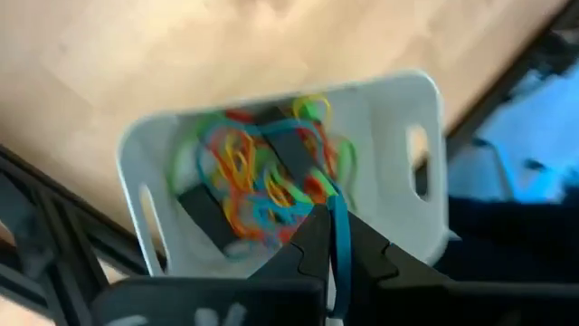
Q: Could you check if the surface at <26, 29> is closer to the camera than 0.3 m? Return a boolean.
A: true
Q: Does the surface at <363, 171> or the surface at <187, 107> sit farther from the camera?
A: the surface at <363, 171>
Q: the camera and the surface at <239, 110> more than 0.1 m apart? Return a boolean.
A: true
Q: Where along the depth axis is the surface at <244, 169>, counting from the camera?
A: 0.220 m
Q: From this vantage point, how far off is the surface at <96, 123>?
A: 0.208 m
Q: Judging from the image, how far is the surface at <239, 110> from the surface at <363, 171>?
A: 0.128 m
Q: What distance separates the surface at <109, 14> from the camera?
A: 0.198 m
